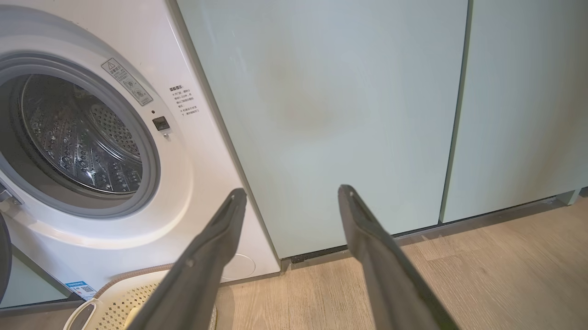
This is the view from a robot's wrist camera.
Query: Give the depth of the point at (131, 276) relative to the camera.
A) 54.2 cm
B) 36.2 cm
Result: A
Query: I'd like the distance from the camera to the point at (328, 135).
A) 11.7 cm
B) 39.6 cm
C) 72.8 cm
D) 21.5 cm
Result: B
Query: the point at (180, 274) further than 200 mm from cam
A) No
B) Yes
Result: A
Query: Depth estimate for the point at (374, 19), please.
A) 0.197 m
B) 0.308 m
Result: B
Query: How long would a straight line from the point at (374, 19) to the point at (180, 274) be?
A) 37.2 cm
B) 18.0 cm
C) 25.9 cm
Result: A
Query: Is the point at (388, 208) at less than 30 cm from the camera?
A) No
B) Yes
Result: A
